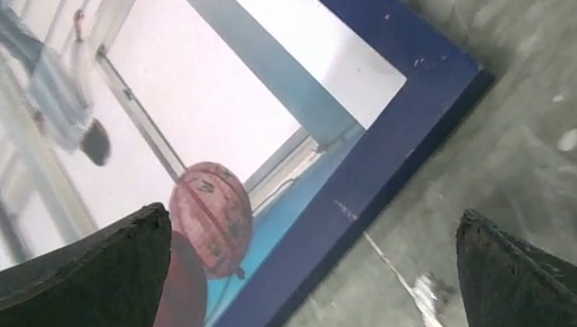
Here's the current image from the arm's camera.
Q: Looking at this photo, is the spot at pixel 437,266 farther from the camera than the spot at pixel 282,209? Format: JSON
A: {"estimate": false}
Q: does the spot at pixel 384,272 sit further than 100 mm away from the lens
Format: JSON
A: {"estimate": true}
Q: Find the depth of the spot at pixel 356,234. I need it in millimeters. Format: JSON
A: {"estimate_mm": 212}
